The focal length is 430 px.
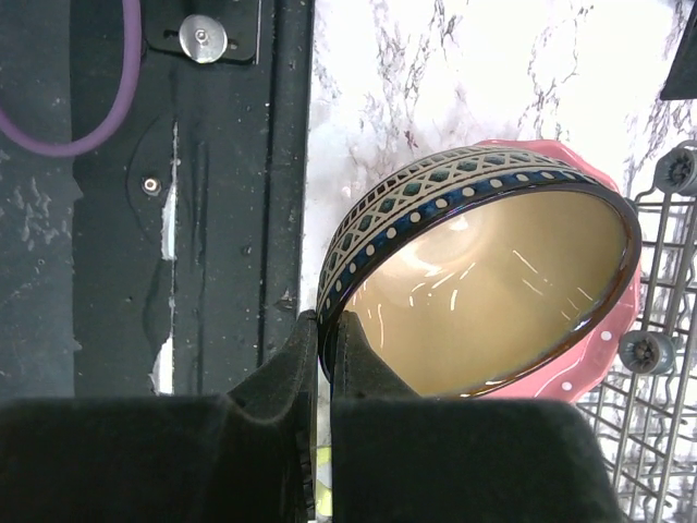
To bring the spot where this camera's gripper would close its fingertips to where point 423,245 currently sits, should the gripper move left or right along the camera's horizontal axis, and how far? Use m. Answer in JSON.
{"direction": "right", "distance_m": 0.036}

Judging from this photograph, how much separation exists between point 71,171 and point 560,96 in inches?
14.27

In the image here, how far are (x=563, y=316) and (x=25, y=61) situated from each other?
332 mm

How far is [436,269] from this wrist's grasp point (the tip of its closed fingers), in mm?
58

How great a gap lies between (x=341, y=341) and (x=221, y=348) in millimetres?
220

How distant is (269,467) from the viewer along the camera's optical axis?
0.185 ft

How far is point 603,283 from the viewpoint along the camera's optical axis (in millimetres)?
157

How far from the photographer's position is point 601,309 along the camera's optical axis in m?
0.161

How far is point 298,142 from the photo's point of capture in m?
0.306

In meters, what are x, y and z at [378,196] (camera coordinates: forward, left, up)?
(0.127, -0.008, 0.020)

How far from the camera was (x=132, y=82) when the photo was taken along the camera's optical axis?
0.206 m

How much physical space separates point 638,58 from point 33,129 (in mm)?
455

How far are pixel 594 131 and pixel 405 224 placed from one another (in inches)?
12.63

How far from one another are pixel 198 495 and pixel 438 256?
0.153 metres

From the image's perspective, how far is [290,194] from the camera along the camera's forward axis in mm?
310

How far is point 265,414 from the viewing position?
65 millimetres

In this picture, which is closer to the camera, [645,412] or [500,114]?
[500,114]

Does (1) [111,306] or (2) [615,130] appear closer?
(1) [111,306]

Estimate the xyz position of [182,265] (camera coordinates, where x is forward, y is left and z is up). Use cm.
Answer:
(29.4, 11.7, 0.0)

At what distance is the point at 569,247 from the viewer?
6.31 inches

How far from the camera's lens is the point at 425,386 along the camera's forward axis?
17.7 centimetres

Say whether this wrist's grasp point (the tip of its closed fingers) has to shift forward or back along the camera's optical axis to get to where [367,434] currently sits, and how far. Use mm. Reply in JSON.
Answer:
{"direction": "back", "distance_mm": 115}

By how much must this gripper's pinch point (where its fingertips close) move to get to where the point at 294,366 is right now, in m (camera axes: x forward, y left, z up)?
(-0.055, 0.007, -0.003)

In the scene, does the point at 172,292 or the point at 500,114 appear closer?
the point at 172,292

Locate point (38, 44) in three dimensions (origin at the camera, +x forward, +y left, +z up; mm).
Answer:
(259, 192, 135)

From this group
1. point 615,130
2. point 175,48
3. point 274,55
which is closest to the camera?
point 175,48

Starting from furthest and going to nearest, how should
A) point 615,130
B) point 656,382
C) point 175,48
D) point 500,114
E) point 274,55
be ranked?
point 656,382
point 615,130
point 500,114
point 274,55
point 175,48
